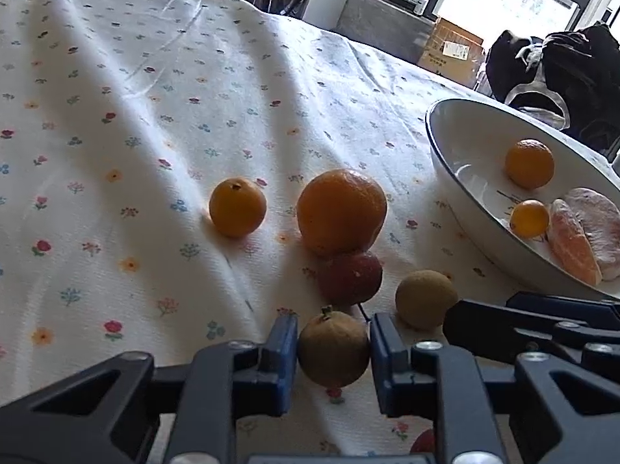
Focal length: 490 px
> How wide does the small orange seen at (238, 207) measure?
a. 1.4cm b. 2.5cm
b.
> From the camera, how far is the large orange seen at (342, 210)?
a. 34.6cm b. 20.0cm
b.
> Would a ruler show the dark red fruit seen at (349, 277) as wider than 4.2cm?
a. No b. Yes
a.
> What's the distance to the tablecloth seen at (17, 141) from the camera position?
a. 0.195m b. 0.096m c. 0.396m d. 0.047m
a.
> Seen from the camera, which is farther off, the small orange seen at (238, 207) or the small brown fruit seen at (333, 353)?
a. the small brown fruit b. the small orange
b.
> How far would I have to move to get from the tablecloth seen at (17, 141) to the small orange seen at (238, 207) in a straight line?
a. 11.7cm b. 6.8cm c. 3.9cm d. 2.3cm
a.
